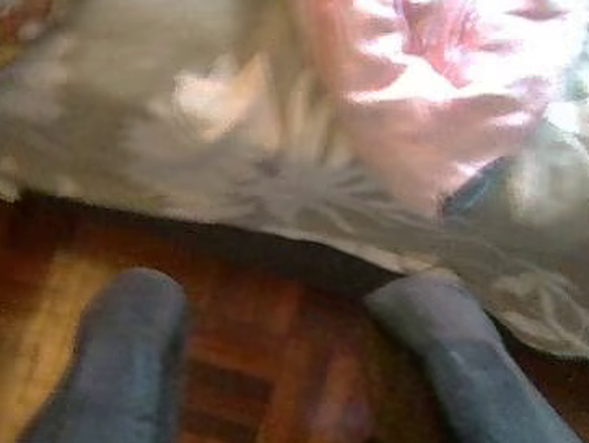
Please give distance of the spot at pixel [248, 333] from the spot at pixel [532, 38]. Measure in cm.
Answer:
49.5 cm
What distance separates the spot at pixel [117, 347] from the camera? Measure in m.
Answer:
0.072 m
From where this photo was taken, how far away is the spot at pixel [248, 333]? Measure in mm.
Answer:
711 mm
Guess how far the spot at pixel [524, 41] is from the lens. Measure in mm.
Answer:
280 mm
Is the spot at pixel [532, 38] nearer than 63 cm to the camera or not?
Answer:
yep
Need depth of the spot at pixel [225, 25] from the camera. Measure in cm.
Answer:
30.3 cm
